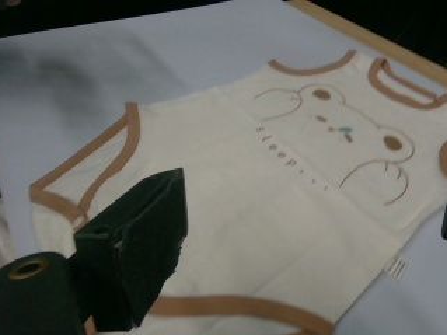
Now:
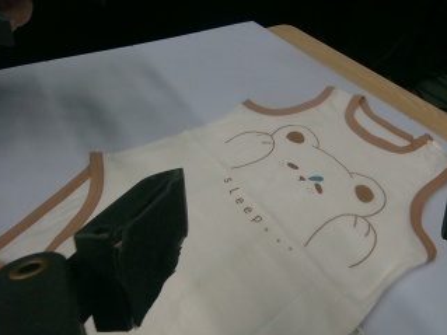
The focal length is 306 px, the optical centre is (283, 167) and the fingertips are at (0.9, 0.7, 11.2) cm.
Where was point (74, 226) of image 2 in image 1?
[116, 166]
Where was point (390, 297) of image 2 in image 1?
[425, 229]
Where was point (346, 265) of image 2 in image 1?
[382, 203]
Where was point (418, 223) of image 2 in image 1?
out of view
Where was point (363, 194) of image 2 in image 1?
[392, 143]
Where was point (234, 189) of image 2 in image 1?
[267, 137]
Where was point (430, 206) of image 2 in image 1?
out of view
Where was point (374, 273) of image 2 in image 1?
[410, 209]
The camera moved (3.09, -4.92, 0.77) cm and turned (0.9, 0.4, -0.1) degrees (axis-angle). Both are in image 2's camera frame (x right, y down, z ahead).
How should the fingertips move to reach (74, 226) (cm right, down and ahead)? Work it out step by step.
In image 1: (116, 166)
Lens distortion: small
With the camera's turn undone = (116, 166) rotated by (-0.9, -0.4, 0.1) degrees = (113, 171)
Disparity in y = 171 - 226 = -55 px
Pixels from centre = 171 - 167 = 4 px
Depth = (focal length × move down - pixels from centre × move ahead) / disparity = (306 × (-4.92) - 4 × 0.77) / (-55) = (-1505.52 - 3.08) / (-55) = -1508.6 / (-55) = 27.4 cm
Right of the camera ≈ -18.9 cm
Down from the camera ≈ 5.3 cm
Offset = (right, down, depth) - fingertips = (-18.9, 5.3, 27.4) - (0.9, 0.7, 11.2) = (-19.8, 4.6, 16.2) cm
Would the fingertips close on that exact spot? no
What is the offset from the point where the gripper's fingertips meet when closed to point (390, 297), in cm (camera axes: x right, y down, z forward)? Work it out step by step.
In image 1: (425, 229)
Lens distortion: small
With the camera's turn undone = (425, 229) rotated by (-0.9, -0.4, 0.1) degrees = (423, 234)
Disparity in y = 234 - 297 = -63 px
Pixels from centre = 234 - 167 = 67 px
Depth = (focal length × move down - pixels from centre × move ahead) / disparity = (306 × (-4.92) - 67 × 0.77) / (-63) = (-1505.52 - 51.59) / (-63) = -1557.11 / (-63) = 24.7 cm
Right of the camera = (x - centre x) × depth / focal length = (390 - 283) × 24.7 / 306 = 8.6 cm
Down from the camera = (y - centre y) × depth / focal length = (297 - 167) × 24.7 / 306 = 10.5 cm
Offset = (right, down, depth) - fingertips = (8.6, 10.5, 24.7) - (0.9, 0.7, 11.2) = (7.7, 9.8, 13.5) cm
Would the fingertips close on that exact spot? no
